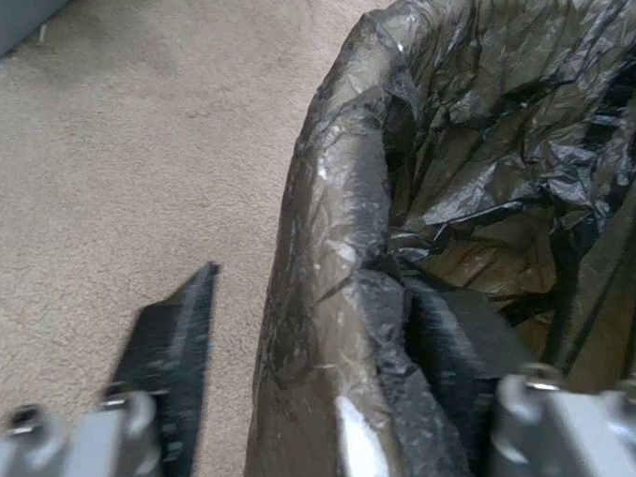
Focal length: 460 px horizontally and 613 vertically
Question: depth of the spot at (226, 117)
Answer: Approx. 42.5 centimetres.

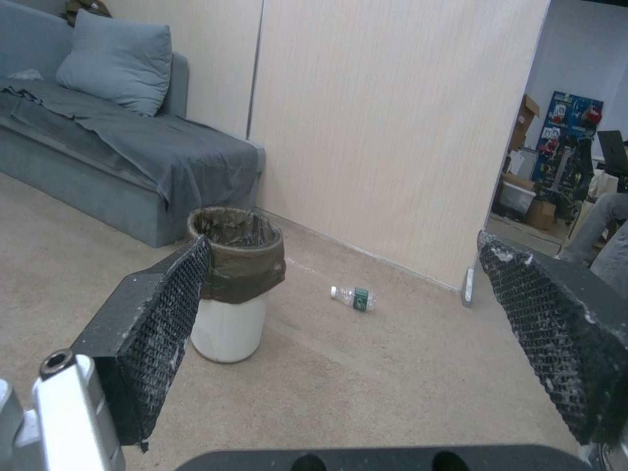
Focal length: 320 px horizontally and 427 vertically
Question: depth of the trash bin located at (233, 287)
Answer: Approx. 79.1 centimetres.

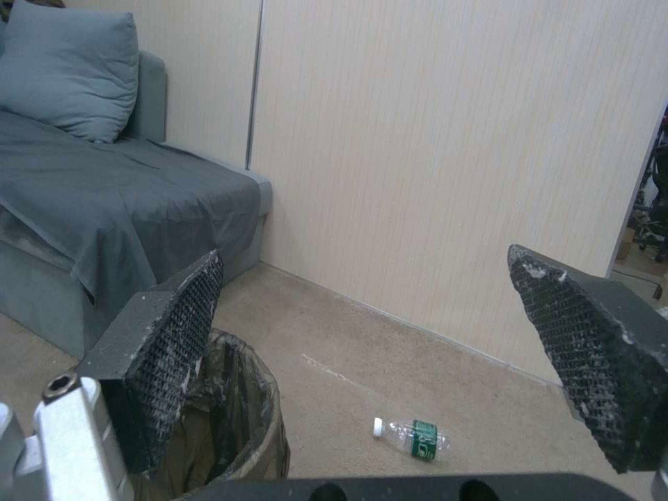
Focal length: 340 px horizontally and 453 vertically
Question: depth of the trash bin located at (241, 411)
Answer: Approx. 51.5 centimetres.

